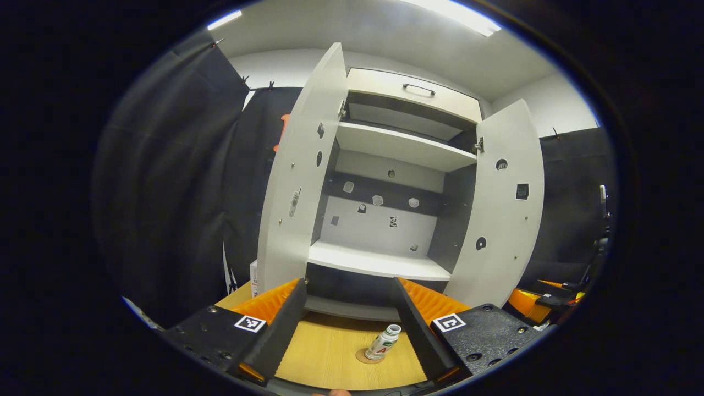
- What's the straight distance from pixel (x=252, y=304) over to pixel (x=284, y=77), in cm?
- I'd say 98.0 cm.
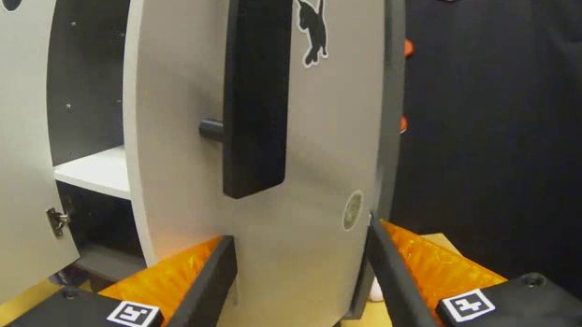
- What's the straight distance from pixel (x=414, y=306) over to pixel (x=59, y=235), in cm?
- I'd say 56.6 cm.
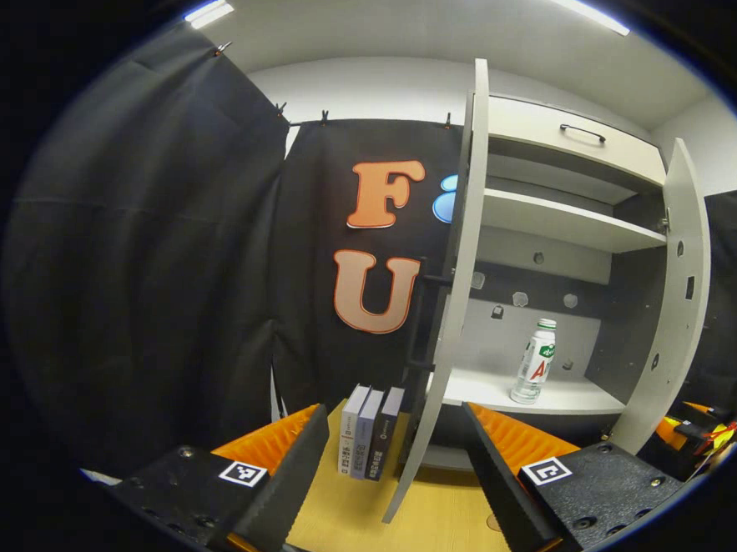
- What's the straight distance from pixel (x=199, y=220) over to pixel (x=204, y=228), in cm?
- I'd say 3.3 cm.
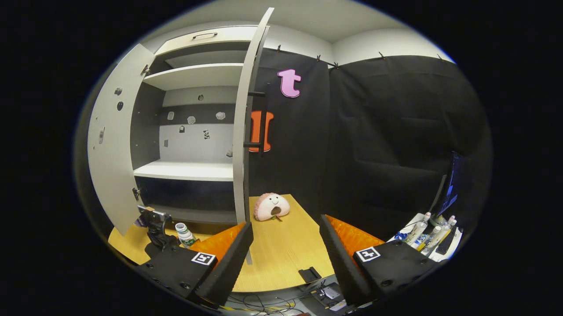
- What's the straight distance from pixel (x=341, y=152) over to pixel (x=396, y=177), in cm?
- I'd say 50.1 cm.
